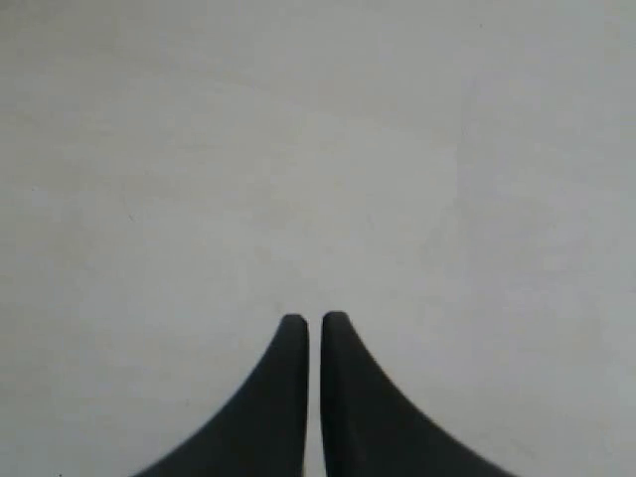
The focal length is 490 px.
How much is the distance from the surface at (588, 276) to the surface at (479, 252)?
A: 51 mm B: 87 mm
B

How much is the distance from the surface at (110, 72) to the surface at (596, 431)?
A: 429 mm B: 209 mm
A

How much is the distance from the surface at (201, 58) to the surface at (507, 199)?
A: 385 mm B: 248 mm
B

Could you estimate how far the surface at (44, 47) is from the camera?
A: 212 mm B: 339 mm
B

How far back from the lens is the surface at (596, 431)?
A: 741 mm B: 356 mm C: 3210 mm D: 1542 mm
B

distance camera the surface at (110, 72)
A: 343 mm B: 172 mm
A

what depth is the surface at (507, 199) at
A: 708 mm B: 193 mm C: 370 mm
C

